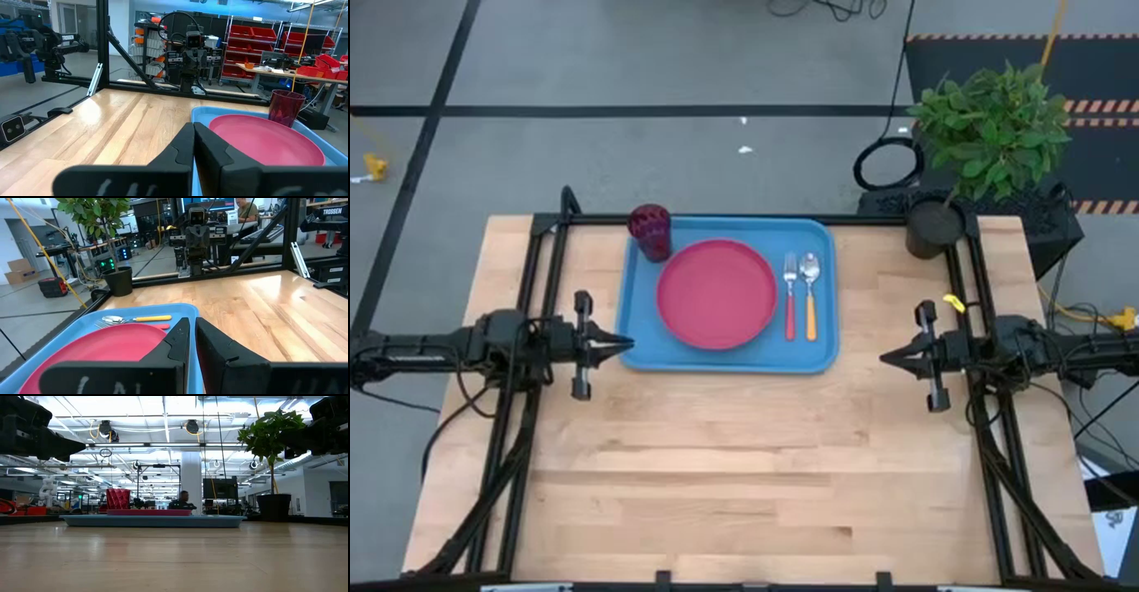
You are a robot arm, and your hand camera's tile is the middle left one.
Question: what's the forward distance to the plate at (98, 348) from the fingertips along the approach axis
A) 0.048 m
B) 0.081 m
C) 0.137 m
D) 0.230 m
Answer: D

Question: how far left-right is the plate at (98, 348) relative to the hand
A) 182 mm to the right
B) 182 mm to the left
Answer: B

